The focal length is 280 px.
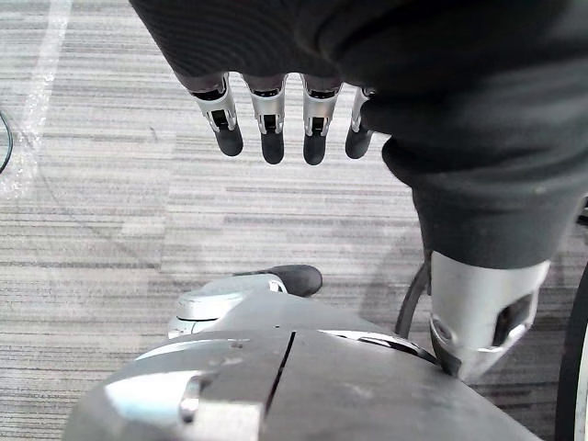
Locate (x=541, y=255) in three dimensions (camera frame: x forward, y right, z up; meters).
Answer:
(0.063, 0.054, -0.006)

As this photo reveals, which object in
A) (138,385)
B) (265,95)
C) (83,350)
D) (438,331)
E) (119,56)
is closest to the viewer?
(438,331)

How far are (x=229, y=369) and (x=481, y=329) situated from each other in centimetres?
9.9

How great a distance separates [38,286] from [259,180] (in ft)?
1.524

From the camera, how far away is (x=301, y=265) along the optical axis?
0.545 m

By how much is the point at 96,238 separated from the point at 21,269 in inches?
5.82

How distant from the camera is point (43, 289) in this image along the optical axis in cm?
52.3

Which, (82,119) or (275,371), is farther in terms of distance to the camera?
(82,119)

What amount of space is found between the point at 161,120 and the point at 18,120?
0.995 feet

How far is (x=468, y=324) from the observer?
0.263 ft

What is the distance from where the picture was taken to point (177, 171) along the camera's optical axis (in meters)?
0.574

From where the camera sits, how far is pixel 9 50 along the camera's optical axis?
0.619 m

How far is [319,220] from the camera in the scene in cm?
56.7

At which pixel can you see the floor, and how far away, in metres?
(93, 231), 0.546 metres

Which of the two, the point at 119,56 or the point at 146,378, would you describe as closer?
the point at 146,378

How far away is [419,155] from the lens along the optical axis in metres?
0.061

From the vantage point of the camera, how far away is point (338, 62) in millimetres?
63

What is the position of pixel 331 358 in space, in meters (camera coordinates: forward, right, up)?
(0.126, 0.013, -0.059)
